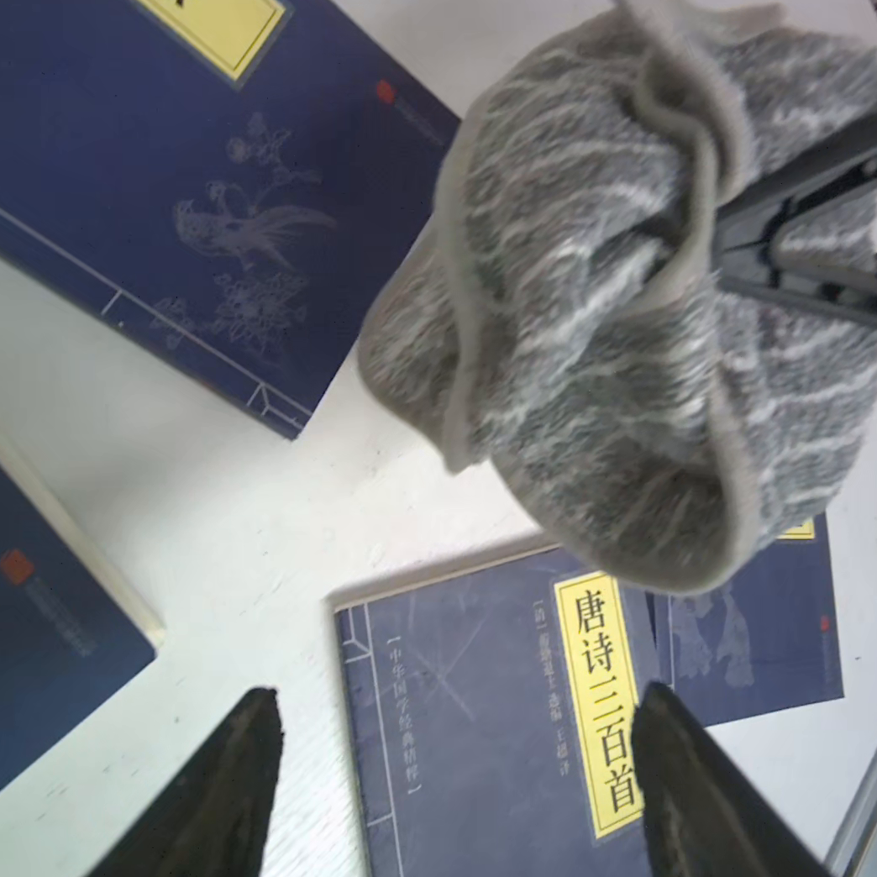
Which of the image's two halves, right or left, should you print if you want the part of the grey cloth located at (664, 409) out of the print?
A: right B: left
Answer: B: left
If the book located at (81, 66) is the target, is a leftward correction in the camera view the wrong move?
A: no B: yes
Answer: A: no
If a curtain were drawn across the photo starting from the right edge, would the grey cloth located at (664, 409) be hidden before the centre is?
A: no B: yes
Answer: B: yes
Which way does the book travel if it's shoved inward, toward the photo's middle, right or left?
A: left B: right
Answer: B: right
